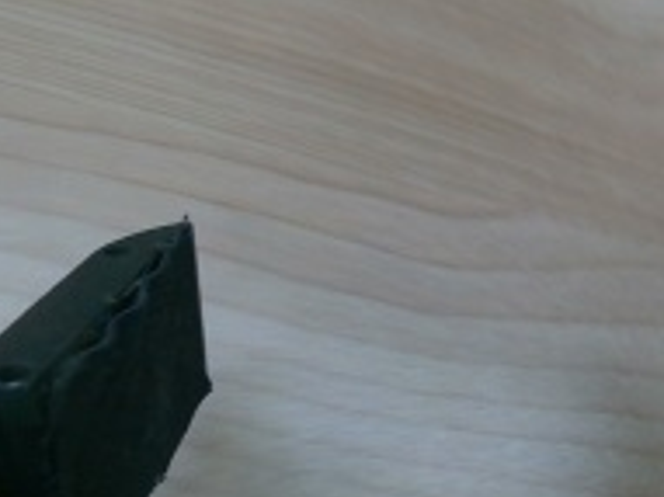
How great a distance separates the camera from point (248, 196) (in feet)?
0.446

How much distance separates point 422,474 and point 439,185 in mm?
51

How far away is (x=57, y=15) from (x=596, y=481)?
0.130 metres

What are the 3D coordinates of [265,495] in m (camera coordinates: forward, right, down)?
(0.115, -0.009, 0.036)

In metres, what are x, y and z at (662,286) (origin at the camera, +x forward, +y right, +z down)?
(0.128, 0.059, 0.007)

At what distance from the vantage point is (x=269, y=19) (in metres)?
0.153

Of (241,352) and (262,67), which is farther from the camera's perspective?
(262,67)

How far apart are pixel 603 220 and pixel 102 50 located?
10.0cm

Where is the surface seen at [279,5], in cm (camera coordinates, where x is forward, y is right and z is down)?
(15.4, -1.0, -5.0)

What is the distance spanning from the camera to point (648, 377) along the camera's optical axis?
0.122 m

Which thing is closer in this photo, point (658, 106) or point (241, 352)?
point (241, 352)

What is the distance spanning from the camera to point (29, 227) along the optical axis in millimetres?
134

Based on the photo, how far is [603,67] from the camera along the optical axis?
0.487ft

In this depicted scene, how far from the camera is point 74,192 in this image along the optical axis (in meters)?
0.137

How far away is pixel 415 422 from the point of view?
4.69 inches

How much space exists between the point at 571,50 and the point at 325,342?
0.080 metres

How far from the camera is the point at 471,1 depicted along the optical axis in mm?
155

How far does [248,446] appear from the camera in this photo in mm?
118

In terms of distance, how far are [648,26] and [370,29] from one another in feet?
0.197

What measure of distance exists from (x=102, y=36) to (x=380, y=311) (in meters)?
0.077
